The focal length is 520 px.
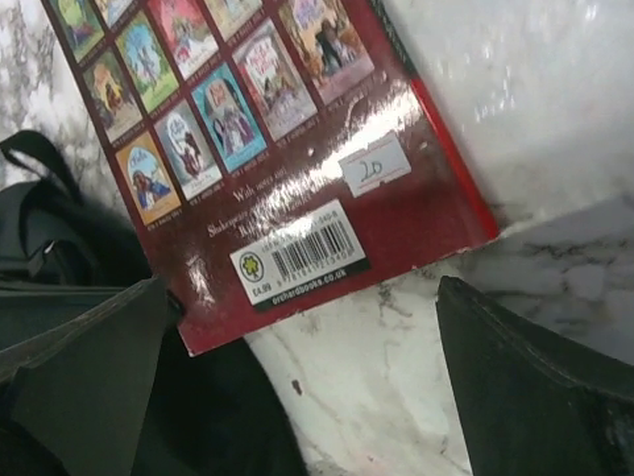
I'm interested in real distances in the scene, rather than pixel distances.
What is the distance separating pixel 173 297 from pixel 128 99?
79 millimetres

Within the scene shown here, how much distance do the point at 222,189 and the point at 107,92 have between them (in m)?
0.07

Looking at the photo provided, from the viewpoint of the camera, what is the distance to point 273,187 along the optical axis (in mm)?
168

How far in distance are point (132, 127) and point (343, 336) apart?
0.12m

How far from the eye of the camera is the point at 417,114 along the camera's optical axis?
132 mm

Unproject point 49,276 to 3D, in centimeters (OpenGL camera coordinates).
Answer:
(-16.9, -2.4, -32.6)

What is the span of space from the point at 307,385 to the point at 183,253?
9.8 cm

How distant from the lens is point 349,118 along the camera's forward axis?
5.68 inches

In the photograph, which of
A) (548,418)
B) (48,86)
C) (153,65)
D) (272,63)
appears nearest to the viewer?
(548,418)

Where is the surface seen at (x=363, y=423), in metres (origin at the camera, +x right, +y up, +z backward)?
(0.020, -0.082, -0.229)

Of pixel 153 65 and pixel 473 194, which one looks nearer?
pixel 473 194

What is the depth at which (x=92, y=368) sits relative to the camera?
102 mm

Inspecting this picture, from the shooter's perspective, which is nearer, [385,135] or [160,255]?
[385,135]

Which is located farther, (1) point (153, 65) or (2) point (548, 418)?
(1) point (153, 65)

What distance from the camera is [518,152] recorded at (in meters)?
0.12

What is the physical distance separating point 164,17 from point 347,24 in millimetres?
76

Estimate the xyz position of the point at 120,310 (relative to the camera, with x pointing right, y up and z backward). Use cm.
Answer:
(-4.4, -1.6, -11.6)

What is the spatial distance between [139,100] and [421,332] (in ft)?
0.44

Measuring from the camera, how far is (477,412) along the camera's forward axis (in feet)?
0.36

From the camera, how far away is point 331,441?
25.9cm

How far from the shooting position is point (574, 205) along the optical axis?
0.385 ft

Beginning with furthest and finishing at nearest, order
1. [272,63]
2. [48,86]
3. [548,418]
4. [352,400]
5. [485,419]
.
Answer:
1. [48,86]
2. [352,400]
3. [272,63]
4. [485,419]
5. [548,418]

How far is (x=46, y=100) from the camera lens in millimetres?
380
